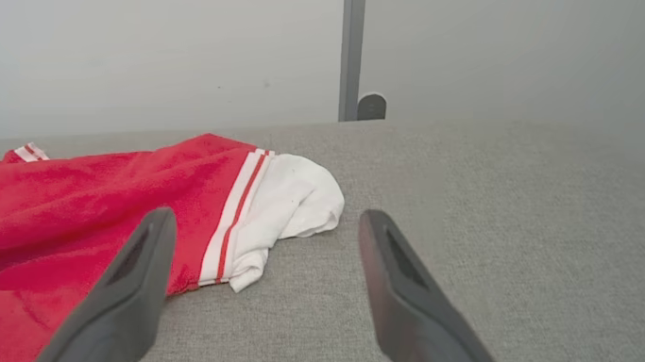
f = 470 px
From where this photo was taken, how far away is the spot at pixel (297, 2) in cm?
54 centimeters
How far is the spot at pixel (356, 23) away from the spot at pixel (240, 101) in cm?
19 centimeters
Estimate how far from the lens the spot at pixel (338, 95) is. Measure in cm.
63 centimeters
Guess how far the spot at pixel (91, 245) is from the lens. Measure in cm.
29 centimeters
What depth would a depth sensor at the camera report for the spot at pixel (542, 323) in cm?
30 centimeters
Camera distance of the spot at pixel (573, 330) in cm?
29 centimeters
